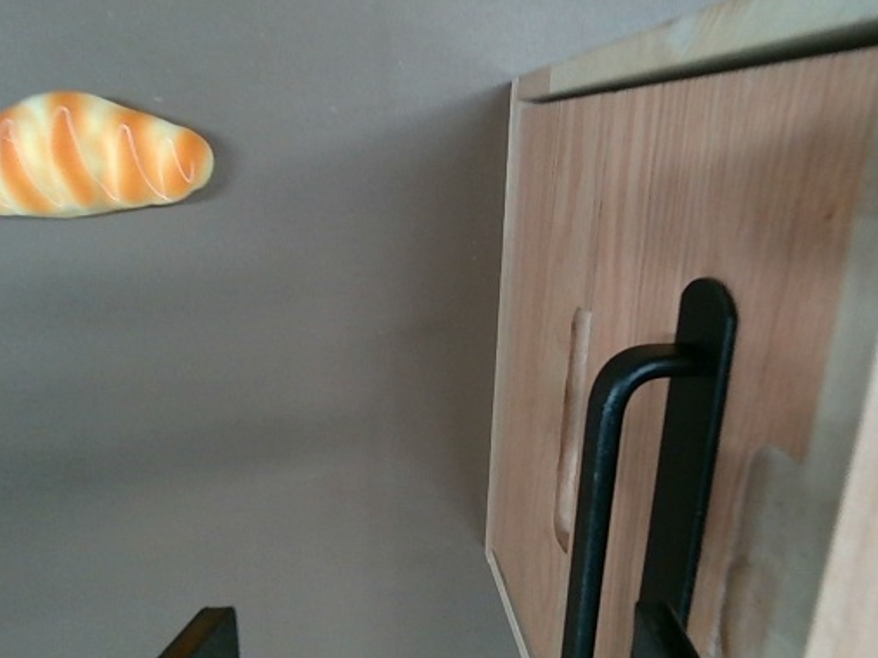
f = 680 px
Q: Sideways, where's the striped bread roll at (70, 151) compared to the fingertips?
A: left 200 mm
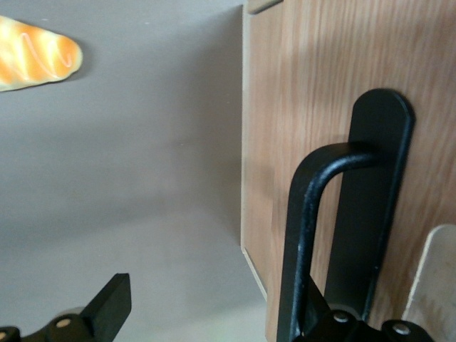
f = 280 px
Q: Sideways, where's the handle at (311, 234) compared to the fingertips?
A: right 46 mm
